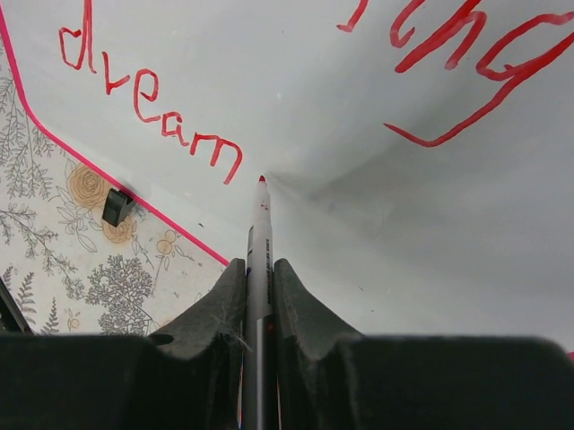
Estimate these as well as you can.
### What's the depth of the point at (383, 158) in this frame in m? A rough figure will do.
Close to 0.16 m.

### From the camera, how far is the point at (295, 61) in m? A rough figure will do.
It's roughly 0.15 m from the lens.

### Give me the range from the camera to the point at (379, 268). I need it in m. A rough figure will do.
That's 0.20 m.

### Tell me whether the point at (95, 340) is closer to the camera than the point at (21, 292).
Yes.

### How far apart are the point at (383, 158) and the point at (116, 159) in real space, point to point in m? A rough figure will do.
Estimated: 0.18 m.

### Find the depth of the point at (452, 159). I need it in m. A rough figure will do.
Looks like 0.14 m.

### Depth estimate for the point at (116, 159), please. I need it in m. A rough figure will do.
The depth is 0.26 m.

